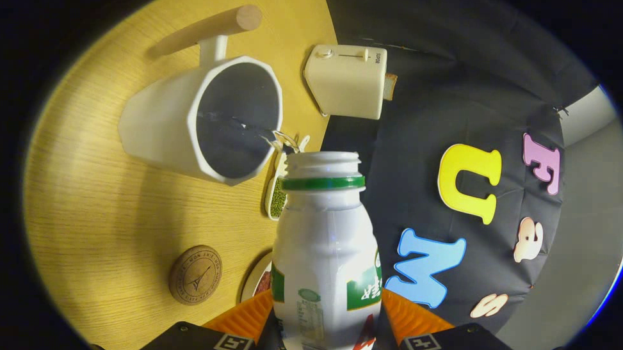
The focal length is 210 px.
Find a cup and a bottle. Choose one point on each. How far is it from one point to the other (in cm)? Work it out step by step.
Cup: at (179, 135), depth ≈ 6.7 cm
Bottle: at (327, 278), depth ≈ 8.3 cm
Gap in the image plane ≈ 9.4 cm
Depth gap = 8.3 − 6.7 = 1.6 cm
Straight-line distance = √(gap in the image plane² + depth gap²) = √(9.4² + 1.6²) = 9.5 cm
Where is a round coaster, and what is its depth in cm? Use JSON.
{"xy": [196, 267], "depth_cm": 20.2}
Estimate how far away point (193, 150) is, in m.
0.072
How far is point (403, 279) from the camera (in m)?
0.746
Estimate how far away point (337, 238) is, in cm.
8.5
